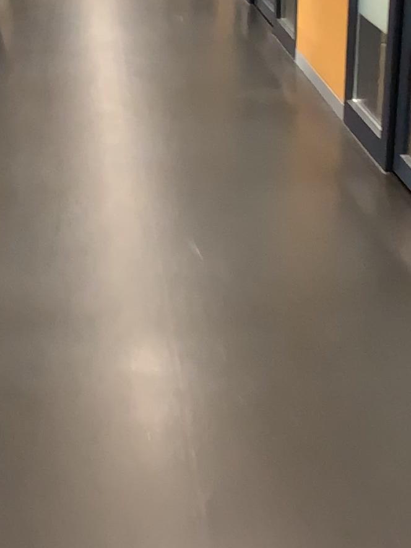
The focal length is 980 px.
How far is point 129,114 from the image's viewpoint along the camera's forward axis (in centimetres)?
465

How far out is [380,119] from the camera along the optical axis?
4111 millimetres

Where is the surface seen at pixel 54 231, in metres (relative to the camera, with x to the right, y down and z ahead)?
(-0.54, -0.15, 3.52)

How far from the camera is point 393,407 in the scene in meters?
2.55

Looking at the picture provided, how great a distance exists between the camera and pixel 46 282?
3172mm

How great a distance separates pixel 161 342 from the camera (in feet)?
9.32

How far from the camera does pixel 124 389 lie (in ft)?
8.66

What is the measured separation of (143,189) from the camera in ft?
12.6

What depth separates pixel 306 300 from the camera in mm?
3054

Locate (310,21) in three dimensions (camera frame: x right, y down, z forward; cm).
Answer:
(51, -122, 474)

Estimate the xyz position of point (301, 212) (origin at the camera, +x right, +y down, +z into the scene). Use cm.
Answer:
(35, -23, 365)

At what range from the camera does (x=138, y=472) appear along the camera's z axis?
233 centimetres
